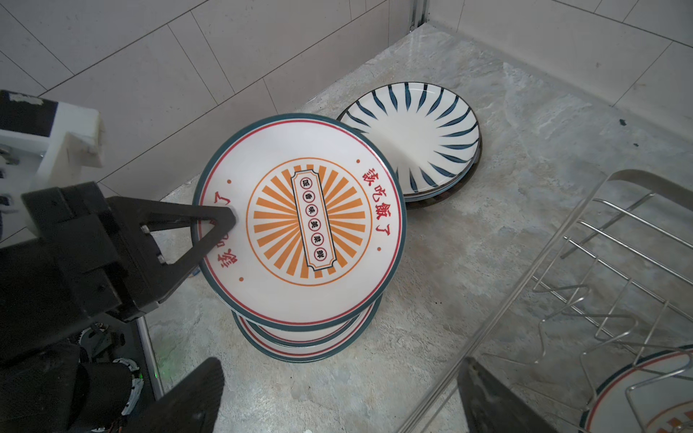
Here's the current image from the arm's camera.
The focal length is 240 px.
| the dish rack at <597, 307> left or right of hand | Right. |
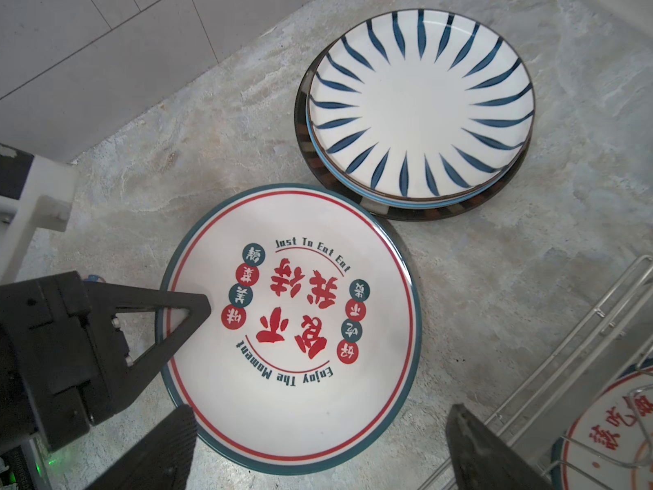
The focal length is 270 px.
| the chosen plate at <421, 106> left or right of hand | Right. |
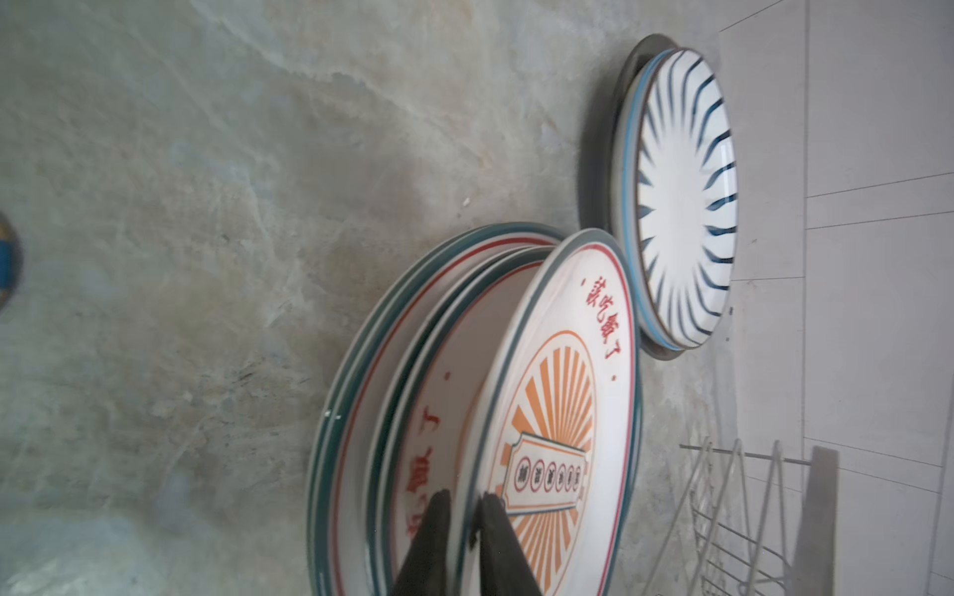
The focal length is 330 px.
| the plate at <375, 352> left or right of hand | Left. |
